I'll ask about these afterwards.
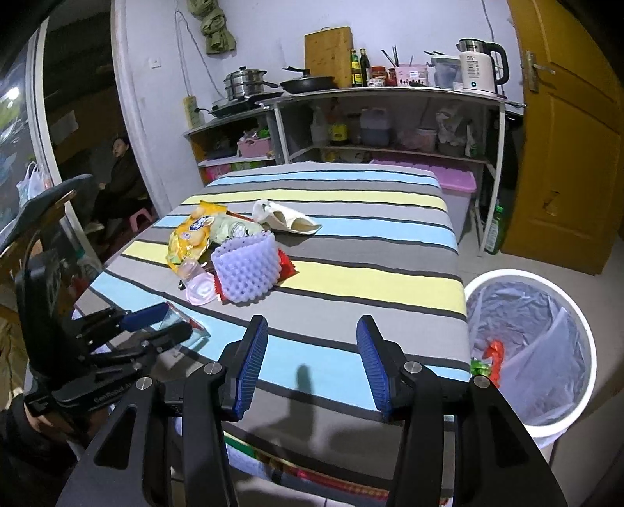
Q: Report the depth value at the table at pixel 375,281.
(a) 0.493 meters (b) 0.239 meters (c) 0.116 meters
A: b
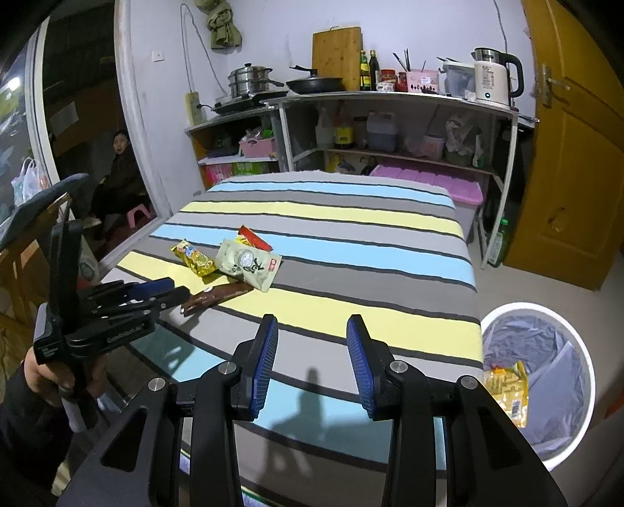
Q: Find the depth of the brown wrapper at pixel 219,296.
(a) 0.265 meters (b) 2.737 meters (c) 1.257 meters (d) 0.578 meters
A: a
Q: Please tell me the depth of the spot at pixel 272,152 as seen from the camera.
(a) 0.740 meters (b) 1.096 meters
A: b
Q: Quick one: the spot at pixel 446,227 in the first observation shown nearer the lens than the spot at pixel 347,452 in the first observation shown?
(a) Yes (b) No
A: b
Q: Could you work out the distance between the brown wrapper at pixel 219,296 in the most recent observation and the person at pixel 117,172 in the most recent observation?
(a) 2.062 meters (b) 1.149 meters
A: a
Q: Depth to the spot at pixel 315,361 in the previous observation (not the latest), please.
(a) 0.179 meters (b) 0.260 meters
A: a
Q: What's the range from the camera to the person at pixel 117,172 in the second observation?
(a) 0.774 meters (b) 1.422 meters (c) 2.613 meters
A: b
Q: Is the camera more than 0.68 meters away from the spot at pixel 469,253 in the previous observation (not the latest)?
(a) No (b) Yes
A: b
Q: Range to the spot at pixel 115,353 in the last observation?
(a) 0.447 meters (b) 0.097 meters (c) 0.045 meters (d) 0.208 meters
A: d
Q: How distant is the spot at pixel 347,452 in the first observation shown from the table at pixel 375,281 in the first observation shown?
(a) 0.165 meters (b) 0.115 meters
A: a
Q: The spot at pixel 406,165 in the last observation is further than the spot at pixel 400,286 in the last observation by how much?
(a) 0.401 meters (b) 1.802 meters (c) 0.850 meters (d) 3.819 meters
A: c
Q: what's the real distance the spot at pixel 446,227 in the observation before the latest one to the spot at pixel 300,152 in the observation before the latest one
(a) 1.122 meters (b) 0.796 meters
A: a
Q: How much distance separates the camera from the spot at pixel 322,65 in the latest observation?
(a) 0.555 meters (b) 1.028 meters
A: b
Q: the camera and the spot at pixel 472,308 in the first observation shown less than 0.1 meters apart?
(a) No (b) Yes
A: a
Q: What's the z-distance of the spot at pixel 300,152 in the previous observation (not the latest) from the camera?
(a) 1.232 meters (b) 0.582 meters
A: a
